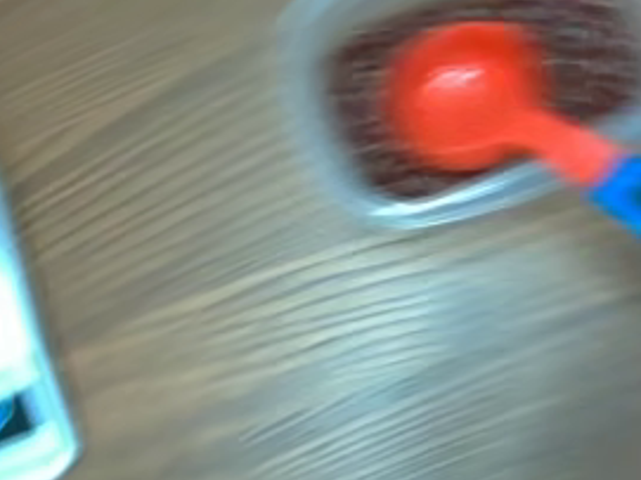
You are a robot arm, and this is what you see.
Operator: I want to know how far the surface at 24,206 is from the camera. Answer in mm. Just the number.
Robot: 431
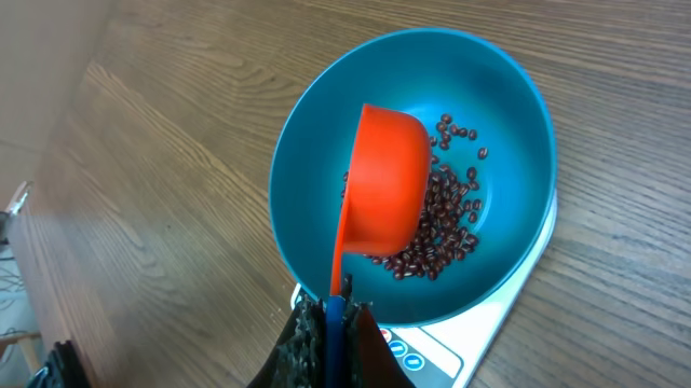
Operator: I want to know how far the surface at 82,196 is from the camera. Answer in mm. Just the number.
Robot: 609
